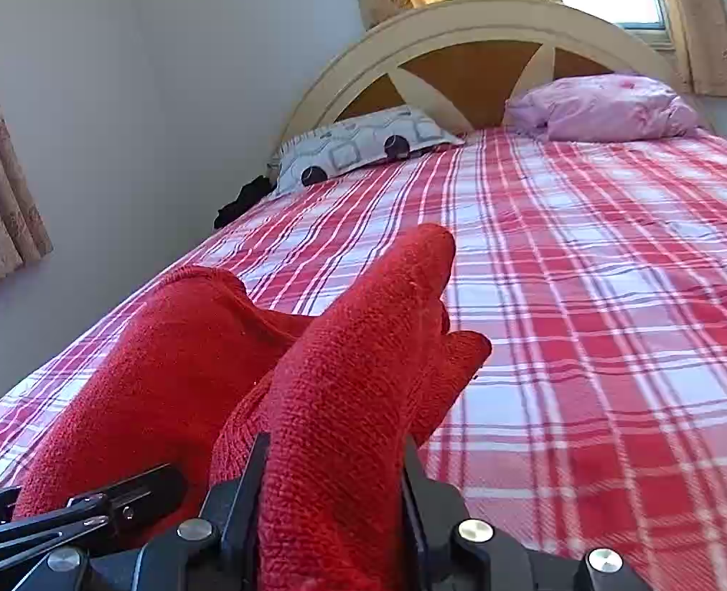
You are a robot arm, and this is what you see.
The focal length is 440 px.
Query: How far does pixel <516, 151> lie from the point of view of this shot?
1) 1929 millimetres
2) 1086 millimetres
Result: 2
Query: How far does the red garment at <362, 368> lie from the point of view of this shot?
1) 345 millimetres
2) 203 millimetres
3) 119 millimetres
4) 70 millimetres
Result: 3
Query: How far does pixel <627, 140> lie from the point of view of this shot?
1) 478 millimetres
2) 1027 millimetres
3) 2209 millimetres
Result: 2
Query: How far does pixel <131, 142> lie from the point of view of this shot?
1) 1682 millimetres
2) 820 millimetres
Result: 1
